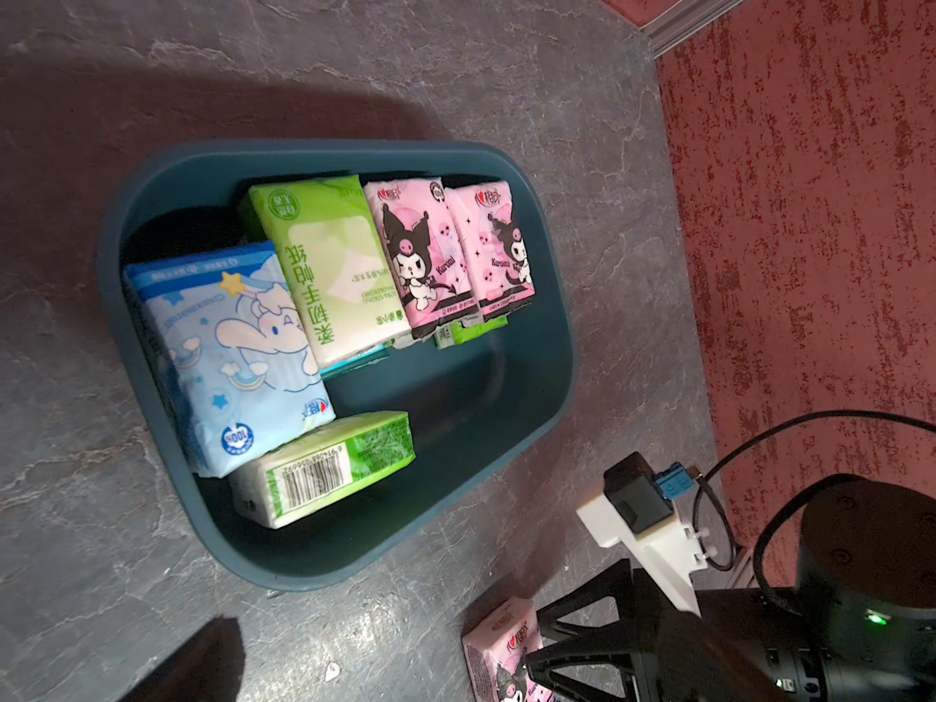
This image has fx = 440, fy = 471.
How deep is the pink pack at 406,202 relative to the fingertips, in the gripper's pointing direction? Answer: About 175mm along the axis.
What is the remaining forward travel for the fingers to reach the dark teal storage box at 484,394? Answer: 227mm forward.
What's the left-right and up-down distance between where the gripper is pointing and the blue pocket tissue pack at 237,367? Answer: That's 78mm left and 22mm up.
